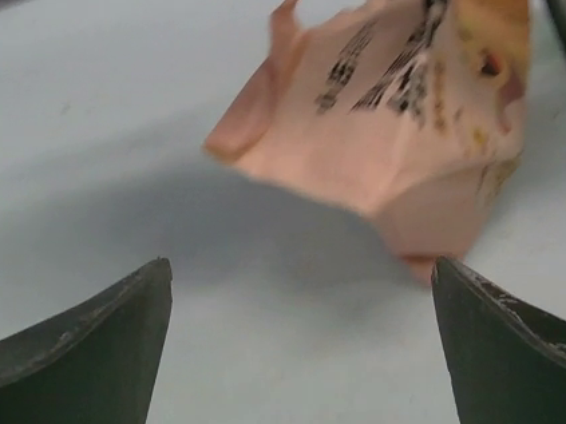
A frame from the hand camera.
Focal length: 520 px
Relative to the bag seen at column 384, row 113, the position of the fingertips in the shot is lower.
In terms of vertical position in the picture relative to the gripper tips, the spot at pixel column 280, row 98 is further up.
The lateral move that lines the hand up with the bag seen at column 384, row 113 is 4.2 centimeters right.
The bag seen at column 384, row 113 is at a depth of 26.8 centimeters.
